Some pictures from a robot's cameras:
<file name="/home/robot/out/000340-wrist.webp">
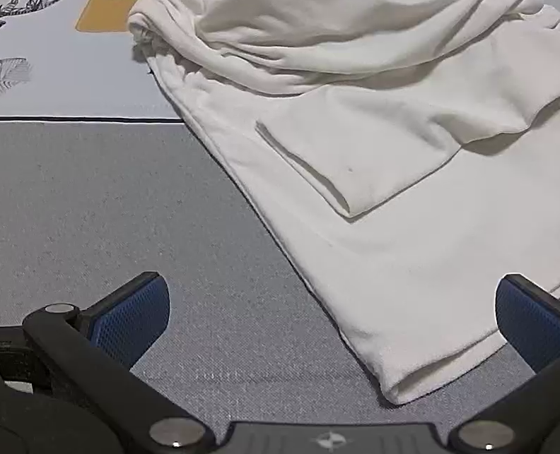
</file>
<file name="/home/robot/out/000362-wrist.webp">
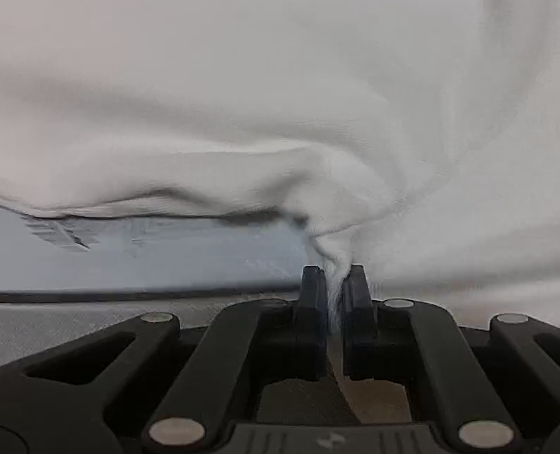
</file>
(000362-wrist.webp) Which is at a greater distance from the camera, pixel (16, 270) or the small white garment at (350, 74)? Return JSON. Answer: {"value": "pixel (16, 270)"}
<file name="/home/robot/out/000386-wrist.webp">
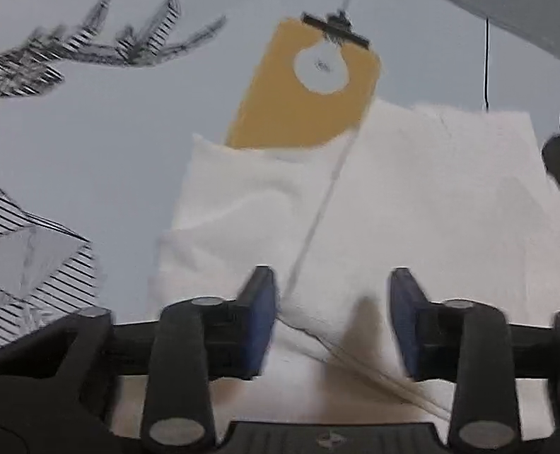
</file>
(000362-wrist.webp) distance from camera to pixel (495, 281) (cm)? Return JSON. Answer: {"value_cm": 16.2}
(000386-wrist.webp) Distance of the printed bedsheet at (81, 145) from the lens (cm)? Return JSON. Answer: {"value_cm": 22.0}
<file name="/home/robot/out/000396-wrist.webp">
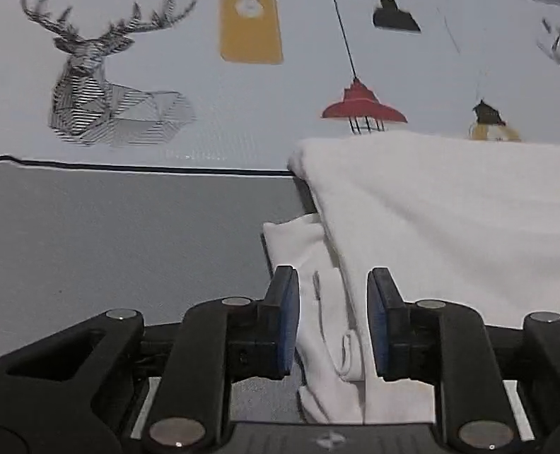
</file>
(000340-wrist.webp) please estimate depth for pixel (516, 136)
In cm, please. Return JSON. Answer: {"value_cm": 39.1}
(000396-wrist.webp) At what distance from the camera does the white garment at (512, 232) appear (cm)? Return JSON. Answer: {"value_cm": 41.2}
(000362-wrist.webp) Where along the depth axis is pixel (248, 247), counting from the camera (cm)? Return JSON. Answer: {"value_cm": 19.3}
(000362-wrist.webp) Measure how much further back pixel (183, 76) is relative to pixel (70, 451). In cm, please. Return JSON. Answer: {"value_cm": 11.6}
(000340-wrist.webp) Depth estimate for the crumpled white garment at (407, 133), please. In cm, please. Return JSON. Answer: {"value_cm": 39.1}
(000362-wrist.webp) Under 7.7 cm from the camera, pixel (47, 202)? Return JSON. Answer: {"value": false}
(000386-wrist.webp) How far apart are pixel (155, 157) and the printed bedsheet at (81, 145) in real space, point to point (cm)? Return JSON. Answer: {"value_cm": 3.4}
